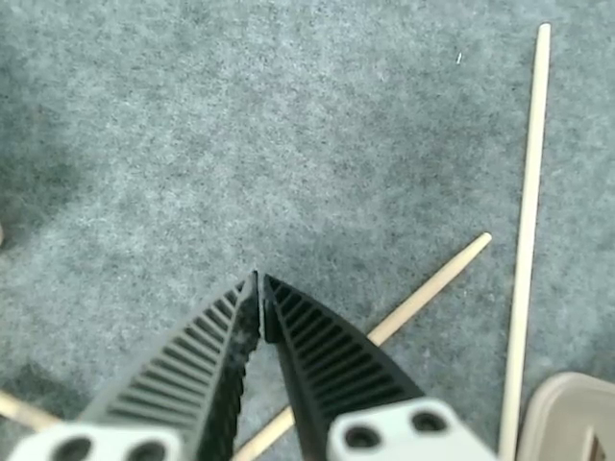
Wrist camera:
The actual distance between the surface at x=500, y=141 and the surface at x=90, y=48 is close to 161 mm.
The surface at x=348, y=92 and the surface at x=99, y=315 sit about 122 mm from each other.
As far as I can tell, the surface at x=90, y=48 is 158 mm from the camera.
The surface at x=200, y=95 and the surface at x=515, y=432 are 173 mm apart.
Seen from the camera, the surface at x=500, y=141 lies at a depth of 178 mm.
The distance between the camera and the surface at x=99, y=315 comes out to 149 mm.
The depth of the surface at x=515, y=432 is 164 mm.
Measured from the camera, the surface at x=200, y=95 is 162 mm away.
